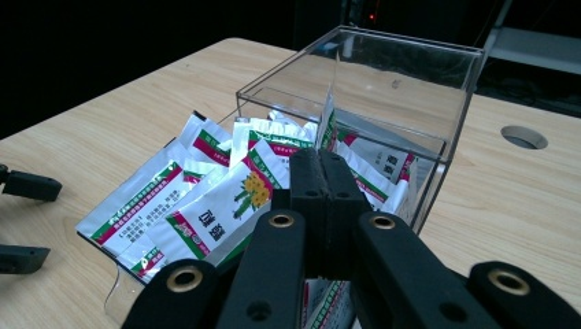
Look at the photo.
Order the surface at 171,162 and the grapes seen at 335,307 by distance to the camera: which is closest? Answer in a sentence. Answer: I don't see the grapes anywhere in the frame.
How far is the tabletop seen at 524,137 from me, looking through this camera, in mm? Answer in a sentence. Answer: From the viewpoint of this photo, the tabletop seen at 524,137 is 387 millimetres away.
